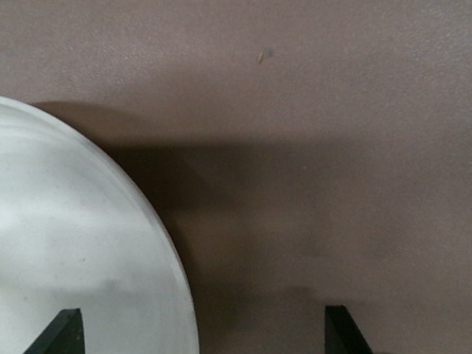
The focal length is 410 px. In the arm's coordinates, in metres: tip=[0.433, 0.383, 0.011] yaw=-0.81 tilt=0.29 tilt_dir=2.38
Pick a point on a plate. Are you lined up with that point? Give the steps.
Plate: pixel (30, 225)
Going straight down, the gripper lands at: (204, 315)
Gap right in the image ≈ -0.089 m
Gap up in the image ≈ 0.028 m
Image right, in the arm's axes = (cos(yaw), sin(yaw)) = (cos(-0.81), sin(-0.81)) = (0.689, -0.724)
Image up, in the arm's axes = (-sin(yaw), cos(yaw)) = (0.724, 0.689)
Move = gap right * image right + gap up * image up = -0.089 * (0.689, -0.724) + 0.028 * (0.724, 0.689) = (-0.041, 0.084) m
New position = tip + move = (0.433, 0.383) + (-0.041, 0.084) = (0.392, 0.467) m
Length of the move = sqrt((-0.041)^2 + 0.084^2) = 0.093 m
Lined up (within 0.02 m)? 0.093 >= 0.02, so no
